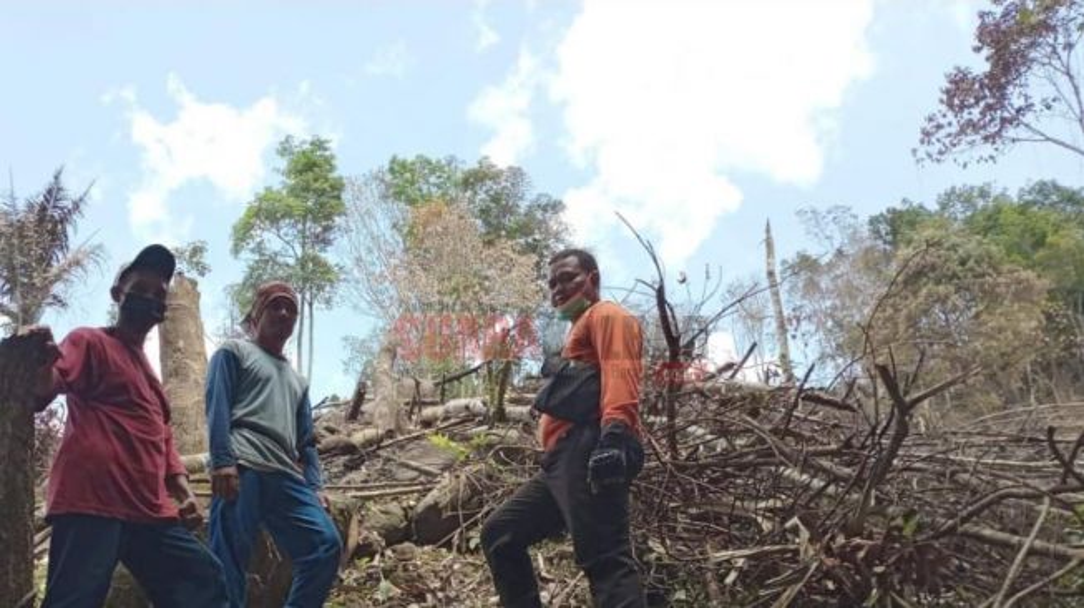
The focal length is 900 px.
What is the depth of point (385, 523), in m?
5.711
